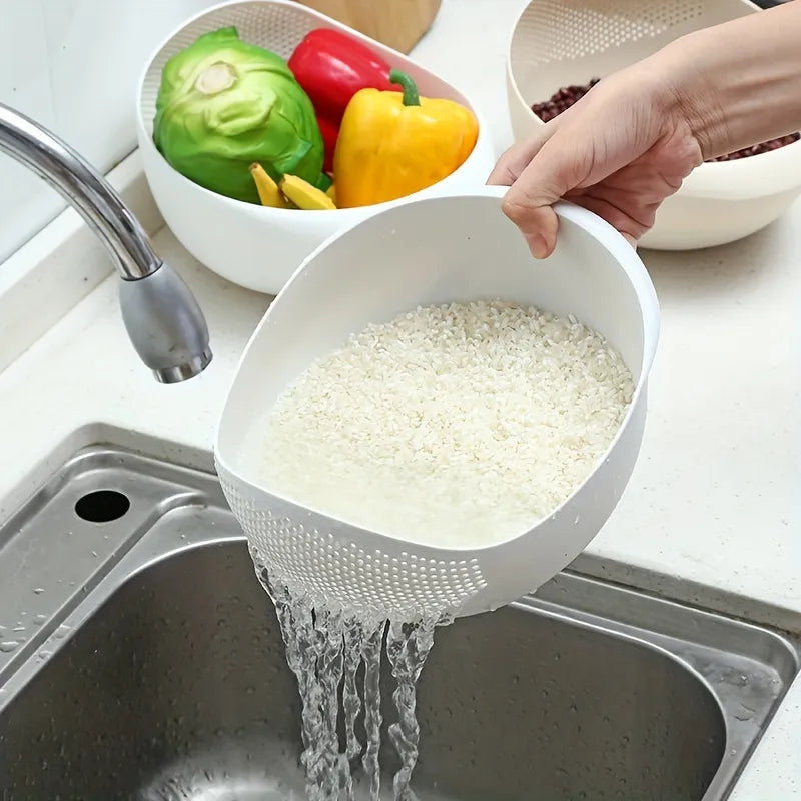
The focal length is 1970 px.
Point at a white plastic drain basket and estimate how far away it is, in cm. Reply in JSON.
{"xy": [377, 295], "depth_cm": 101.0}
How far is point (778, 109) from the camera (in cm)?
100.2
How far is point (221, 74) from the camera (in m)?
1.123
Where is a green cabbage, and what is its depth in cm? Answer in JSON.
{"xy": [235, 117], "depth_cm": 111.3}
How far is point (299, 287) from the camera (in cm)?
96.3
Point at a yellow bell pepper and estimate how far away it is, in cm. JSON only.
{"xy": [398, 143], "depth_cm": 112.5}
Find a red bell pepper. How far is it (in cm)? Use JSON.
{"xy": [336, 77], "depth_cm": 117.5}
